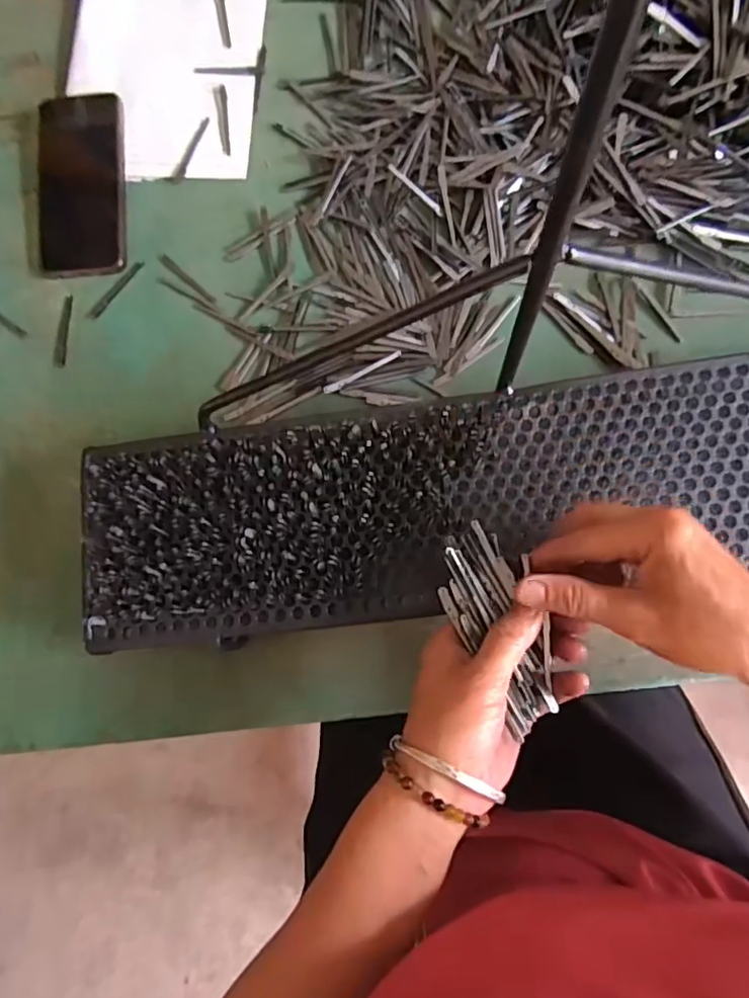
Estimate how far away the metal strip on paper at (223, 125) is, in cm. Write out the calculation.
Opposite edges: (219, 85), (229, 156)
Real size across the view ≈ 6.4 cm
Apparent size = √((229 - 219)² + (156 - 85)²) = 72 px
Focal length ≈ 580 px
Distance from the camera = focal length · real size / apparent size = 580 · 6.4 / 72 = 51.6 cm
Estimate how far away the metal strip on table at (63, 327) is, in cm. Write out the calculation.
Opposite edges: (67, 295), (58, 368)
Real size across the view ≈ 6.3 cm
Apparent size = √((67 - 58)² + (368 - 295)²) = 74 px
Distance from the camera = focal length · real size / apparent size = 580 · 6.3 / 74 = 49.4 cm
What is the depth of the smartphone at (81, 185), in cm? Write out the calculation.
Opposite edges: (82, 95), (81, 276)
Real size across the view ≈ 15.8 cm
Apparent size = √((82 - 81)² + (276 - 95)²) = 181 px
Distance from the camera = focal length · real size / apparent size = 580 · 15.8 / 181 = 50.6 cm
